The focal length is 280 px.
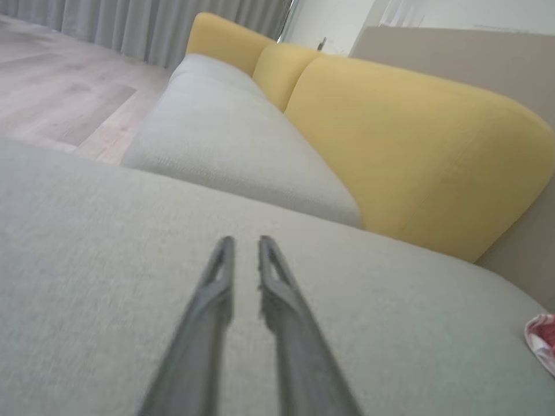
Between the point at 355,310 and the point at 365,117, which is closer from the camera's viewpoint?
the point at 355,310

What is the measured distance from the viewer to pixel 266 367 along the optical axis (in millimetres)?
195

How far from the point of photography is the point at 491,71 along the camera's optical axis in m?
0.92

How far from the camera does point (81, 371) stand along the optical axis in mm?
143

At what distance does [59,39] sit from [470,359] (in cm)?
361.6

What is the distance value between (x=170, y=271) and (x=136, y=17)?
3.65m

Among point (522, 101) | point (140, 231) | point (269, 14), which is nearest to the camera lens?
point (140, 231)

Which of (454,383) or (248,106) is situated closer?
(454,383)

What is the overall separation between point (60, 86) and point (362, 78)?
63.82 inches

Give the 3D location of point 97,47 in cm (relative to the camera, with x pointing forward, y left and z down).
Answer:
(277.6, 186.3, -168.3)

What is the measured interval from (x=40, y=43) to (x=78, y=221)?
9.540 feet

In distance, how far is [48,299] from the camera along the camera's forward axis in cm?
16.6

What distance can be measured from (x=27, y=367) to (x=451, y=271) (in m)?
0.56

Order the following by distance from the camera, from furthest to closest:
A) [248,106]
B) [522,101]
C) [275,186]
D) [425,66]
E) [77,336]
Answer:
[425,66], [248,106], [522,101], [275,186], [77,336]

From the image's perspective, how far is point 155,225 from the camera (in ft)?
0.90

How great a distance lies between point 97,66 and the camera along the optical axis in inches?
85.22

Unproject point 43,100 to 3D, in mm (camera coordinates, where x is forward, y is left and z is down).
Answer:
(1247, 1132, -526)

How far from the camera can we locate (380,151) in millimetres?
792

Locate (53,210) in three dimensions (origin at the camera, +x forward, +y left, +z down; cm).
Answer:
(23.5, 20.5, 0.2)

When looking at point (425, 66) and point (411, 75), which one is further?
point (425, 66)

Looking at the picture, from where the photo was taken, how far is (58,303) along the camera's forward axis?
167 millimetres

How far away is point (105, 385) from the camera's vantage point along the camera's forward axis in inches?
5.64

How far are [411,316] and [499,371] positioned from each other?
102mm
